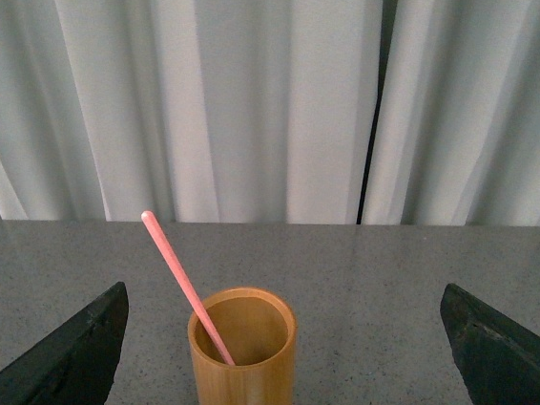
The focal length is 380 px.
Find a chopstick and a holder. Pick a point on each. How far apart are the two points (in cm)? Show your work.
Chopstick: pixel (184, 284), depth: about 25.4 cm
Holder: pixel (243, 370), depth: about 24.6 cm
Gap in the image plane: about 6.7 cm
Depth gap = 25.4 - 24.6 = 0.8 cm
Total distance = sqrt(gap in the image plane^2 + depth gap^2) = sqrt(6.7^2 + 0.8^2) = 6.7 cm
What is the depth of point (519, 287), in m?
0.503
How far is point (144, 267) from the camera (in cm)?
54.7
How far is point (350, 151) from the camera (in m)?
0.574
